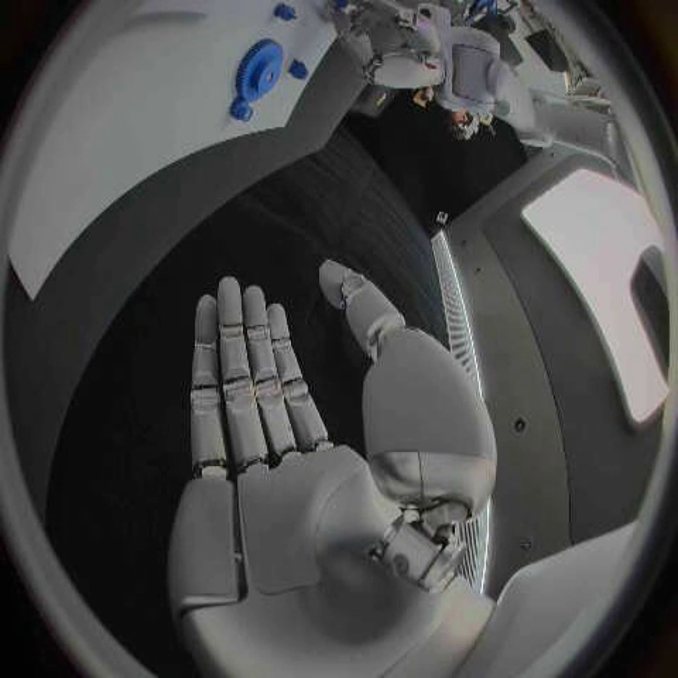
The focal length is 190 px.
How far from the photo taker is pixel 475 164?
170.0 cm

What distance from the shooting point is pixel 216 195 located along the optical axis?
0.822 feet

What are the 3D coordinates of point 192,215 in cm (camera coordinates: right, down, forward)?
(-21.1, -14.9, 22.0)

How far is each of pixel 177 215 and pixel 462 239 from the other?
3.07 m

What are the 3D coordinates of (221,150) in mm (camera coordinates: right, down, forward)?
(-148, -200, 181)

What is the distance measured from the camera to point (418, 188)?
2292mm

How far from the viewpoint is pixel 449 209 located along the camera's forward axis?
236.9 cm

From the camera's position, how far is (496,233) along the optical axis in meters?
1.69

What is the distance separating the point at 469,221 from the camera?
214.3 cm

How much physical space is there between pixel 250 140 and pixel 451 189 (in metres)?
3.02

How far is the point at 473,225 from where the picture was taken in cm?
205.5

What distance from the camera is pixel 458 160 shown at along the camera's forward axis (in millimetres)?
1768

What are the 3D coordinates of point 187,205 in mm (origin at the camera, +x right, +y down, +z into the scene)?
(-198, -146, 192)

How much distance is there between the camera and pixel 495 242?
1696 mm
